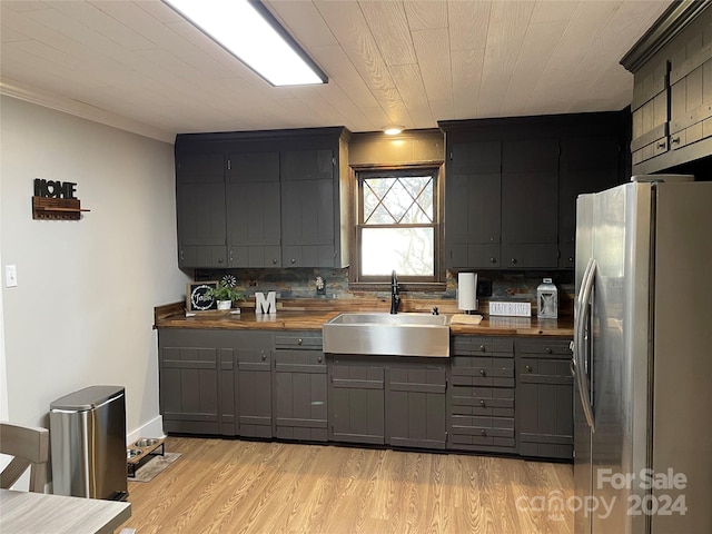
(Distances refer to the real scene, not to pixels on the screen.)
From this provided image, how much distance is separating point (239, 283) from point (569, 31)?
318 cm

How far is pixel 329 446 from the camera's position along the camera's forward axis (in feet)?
12.0

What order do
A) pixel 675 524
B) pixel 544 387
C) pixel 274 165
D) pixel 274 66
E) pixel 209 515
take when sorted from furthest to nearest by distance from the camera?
pixel 274 165 → pixel 544 387 → pixel 209 515 → pixel 274 66 → pixel 675 524

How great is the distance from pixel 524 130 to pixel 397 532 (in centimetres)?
272

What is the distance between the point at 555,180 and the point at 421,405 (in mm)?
1838

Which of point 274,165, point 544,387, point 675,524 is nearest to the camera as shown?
point 675,524

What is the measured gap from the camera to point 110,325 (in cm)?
338

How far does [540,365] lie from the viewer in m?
3.31

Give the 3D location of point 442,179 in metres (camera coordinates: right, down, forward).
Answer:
(0.68, -0.69, 4.04)

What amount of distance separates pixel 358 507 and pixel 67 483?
62.7 inches

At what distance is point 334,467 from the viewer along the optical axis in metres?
3.32

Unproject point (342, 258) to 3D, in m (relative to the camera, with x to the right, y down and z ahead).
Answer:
(-0.11, -0.07, 3.96)

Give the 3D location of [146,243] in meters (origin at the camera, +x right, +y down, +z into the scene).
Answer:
(-1.55, -0.18, 3.75)

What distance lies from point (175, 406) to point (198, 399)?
20 centimetres

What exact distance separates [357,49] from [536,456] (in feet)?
9.05

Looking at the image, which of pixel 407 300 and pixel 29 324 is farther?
pixel 407 300

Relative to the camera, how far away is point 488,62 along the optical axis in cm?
241

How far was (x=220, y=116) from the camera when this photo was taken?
11.2ft

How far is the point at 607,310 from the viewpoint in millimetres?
1889

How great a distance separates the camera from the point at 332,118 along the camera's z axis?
3.54 metres

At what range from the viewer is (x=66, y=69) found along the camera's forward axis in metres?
2.43

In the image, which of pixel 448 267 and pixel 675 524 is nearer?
pixel 675 524

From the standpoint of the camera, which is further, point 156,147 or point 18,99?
point 156,147
